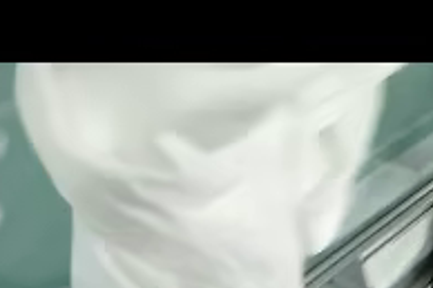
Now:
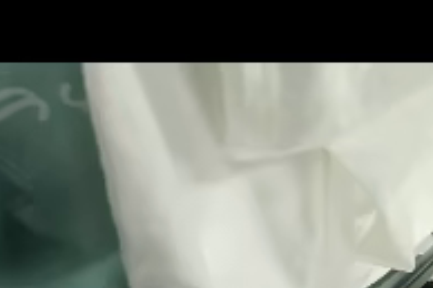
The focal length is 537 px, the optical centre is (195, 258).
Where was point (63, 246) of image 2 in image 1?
out of view
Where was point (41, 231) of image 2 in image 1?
out of view
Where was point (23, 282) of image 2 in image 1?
out of view
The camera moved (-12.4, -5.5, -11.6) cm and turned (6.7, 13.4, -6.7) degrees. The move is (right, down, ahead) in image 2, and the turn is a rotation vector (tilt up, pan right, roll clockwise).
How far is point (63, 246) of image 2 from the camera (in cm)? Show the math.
In image 1: out of view, so can't triangulate
Depth by eye: about 14.6 cm
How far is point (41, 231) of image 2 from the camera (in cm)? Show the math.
In image 1: out of view, so can't triangulate
Depth by eye: about 13.7 cm
